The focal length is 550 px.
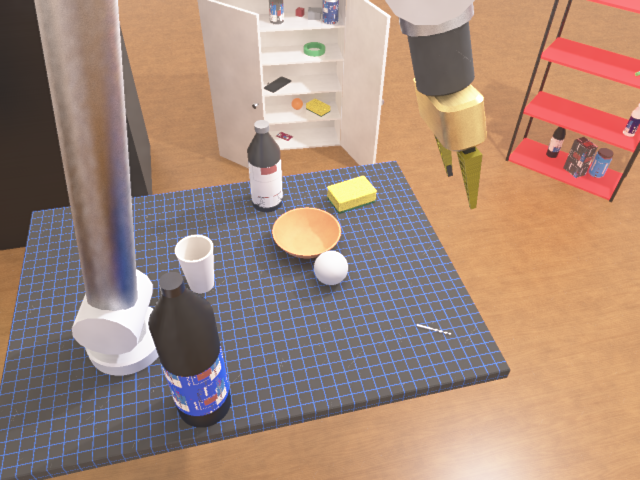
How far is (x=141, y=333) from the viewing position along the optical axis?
0.953 m

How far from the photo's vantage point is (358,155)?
2.876 metres

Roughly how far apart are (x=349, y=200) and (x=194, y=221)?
1.136 ft

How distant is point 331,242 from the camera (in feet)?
3.800

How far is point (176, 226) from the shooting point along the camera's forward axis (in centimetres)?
121.1

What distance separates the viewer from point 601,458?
5.977 ft

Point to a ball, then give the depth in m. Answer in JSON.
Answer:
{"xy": [330, 267], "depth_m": 1.053}

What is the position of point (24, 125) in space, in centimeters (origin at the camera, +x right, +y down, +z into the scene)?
(-110.2, -42.7, 206.4)

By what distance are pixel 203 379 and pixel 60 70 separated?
44.7 cm

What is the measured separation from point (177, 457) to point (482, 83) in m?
2.839

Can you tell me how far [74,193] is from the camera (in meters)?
0.699

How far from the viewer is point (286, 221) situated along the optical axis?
1.186 m

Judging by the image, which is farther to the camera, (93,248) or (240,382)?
(240,382)

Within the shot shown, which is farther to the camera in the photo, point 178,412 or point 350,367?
point 350,367

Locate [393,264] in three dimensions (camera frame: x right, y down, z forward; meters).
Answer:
(0.151, 0.050, 1.140)

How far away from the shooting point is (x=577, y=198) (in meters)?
2.740

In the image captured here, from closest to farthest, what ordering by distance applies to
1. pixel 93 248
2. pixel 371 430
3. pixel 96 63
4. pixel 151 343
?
pixel 96 63 → pixel 93 248 → pixel 151 343 → pixel 371 430

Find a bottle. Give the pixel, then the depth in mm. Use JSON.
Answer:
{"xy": [265, 169], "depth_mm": 1160}

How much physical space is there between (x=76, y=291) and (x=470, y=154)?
81.3cm
